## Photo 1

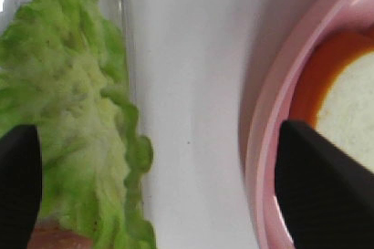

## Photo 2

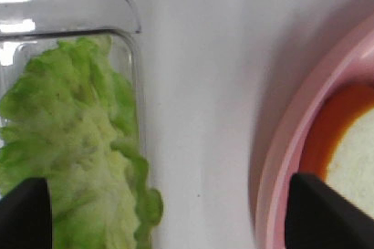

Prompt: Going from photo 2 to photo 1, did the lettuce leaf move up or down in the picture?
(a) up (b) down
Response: (a) up

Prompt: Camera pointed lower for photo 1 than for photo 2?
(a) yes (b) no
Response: (a) yes

